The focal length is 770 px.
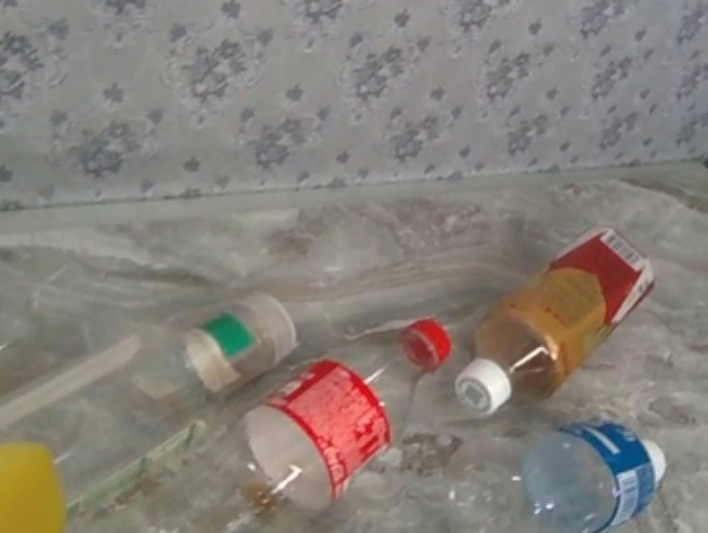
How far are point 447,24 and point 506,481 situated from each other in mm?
300

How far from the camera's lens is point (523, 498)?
46.9 cm

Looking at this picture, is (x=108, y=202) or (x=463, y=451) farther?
(x=108, y=202)

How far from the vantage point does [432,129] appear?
59.7cm

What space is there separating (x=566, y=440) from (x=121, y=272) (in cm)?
28.1

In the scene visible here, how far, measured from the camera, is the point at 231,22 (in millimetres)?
444

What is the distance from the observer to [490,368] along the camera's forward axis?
1.514 ft

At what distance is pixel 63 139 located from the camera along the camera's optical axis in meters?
0.472

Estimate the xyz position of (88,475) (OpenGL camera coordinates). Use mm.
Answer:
(-130, -102, -400)

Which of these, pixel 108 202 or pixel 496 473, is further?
pixel 108 202

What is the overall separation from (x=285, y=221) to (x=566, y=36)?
0.256m

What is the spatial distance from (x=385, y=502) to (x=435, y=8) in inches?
12.15

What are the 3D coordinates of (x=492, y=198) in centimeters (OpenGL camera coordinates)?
(11.7, 5.8, -63.5)

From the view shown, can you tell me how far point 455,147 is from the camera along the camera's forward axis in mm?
625

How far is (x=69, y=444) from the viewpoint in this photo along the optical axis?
1.337 ft

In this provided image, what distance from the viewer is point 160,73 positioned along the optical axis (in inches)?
18.00

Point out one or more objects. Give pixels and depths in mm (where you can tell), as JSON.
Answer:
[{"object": "green band", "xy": [227, 342]}, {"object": "copper bottle", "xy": [558, 319], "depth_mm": 479}, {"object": "small blue bottle", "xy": [588, 477], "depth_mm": 411}, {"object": "red-label bottle", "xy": [324, 430], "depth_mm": 386}]

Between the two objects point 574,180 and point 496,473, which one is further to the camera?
point 574,180
